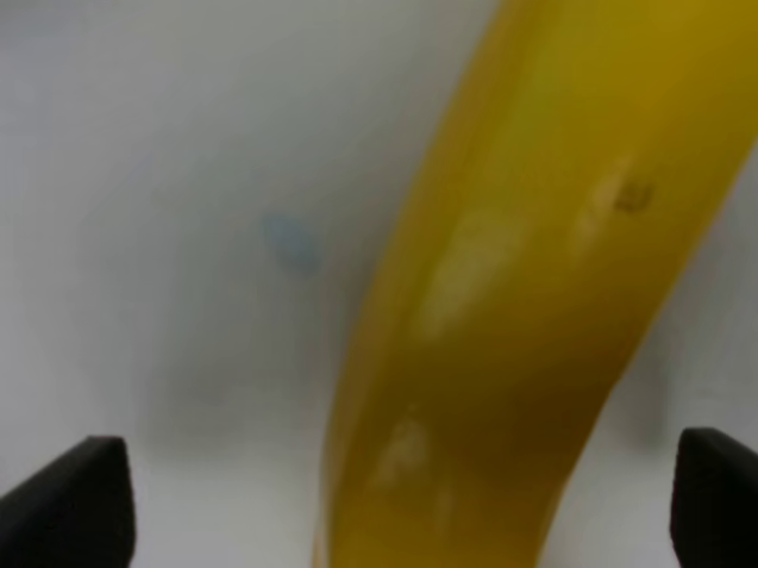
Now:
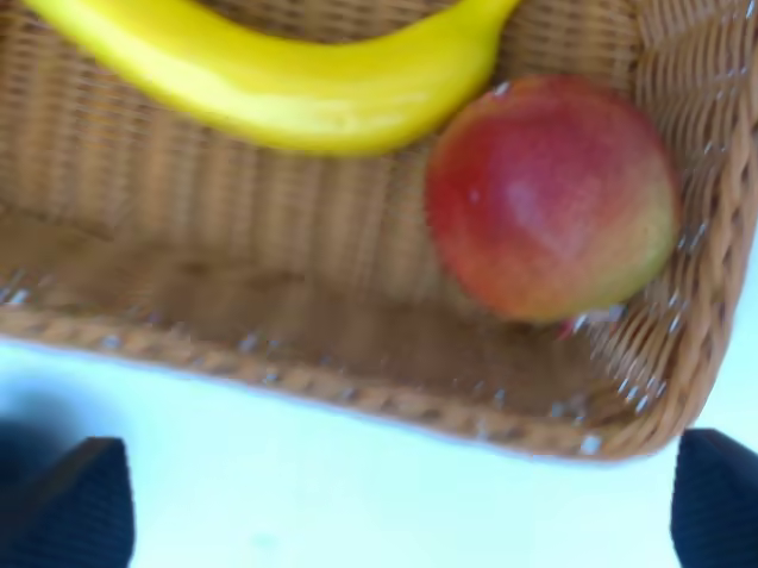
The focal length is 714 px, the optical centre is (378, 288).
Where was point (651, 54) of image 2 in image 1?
out of view
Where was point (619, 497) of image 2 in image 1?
out of view
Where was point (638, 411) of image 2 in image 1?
out of view
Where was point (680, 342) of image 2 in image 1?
out of view
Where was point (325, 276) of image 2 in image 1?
out of view
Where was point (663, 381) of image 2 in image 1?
out of view
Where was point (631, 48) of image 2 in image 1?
out of view
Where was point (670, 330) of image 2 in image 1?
out of view
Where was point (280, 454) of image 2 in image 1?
out of view
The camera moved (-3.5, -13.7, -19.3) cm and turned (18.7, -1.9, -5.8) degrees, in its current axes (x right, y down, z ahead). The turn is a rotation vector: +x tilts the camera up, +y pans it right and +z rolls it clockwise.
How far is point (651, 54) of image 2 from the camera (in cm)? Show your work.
In image 1: out of view, so can't triangulate
Estimated depth ≈ 27.1 cm
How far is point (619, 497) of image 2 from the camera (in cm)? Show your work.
In image 1: out of view, so can't triangulate
Estimated depth ≈ 29.6 cm
